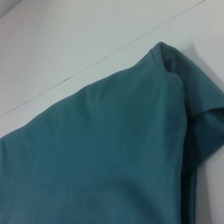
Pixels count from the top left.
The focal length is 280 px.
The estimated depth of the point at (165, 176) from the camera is 26 centimetres.
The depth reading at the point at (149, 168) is 28 centimetres.
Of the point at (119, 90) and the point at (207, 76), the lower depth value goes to the point at (207, 76).
